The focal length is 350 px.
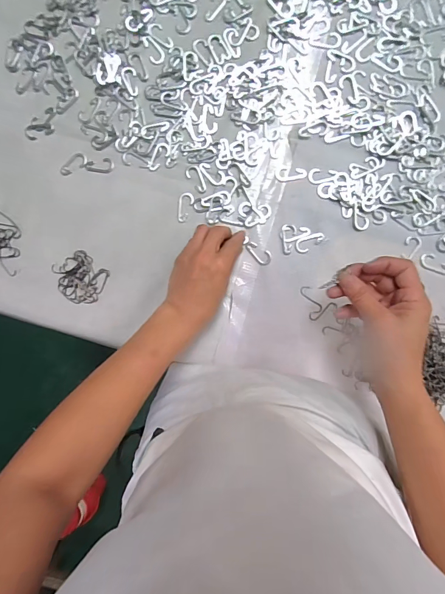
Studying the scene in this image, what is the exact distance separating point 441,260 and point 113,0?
1.703 ft

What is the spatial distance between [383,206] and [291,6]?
0.870ft

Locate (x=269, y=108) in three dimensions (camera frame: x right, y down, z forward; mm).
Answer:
(58, -233, 434)

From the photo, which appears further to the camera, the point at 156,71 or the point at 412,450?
the point at 156,71

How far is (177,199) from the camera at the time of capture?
0.447m

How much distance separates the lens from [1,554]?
8.52 inches

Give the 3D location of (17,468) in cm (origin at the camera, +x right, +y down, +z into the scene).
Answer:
(-16.3, 13.6, 28.0)

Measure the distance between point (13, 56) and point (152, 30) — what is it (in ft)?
0.606

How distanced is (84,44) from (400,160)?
41.9cm

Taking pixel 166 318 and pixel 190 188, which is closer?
pixel 166 318

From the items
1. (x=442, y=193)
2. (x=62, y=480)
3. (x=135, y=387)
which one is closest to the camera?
(x=62, y=480)

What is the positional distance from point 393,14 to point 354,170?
18.5 cm

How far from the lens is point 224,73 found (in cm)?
43.7

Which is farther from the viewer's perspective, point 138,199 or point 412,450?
point 138,199

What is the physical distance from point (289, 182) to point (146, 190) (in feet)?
0.589

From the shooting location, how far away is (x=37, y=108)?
0.455 metres

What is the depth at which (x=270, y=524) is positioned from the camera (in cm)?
18.8

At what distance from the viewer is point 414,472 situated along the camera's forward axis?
0.301m

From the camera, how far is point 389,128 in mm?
420

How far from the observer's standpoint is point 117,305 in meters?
0.458

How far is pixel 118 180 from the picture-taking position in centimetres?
44.8

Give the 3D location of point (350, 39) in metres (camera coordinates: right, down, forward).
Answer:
(0.154, -0.310, 0.424)

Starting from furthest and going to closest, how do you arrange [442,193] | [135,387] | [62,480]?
[442,193] → [135,387] → [62,480]
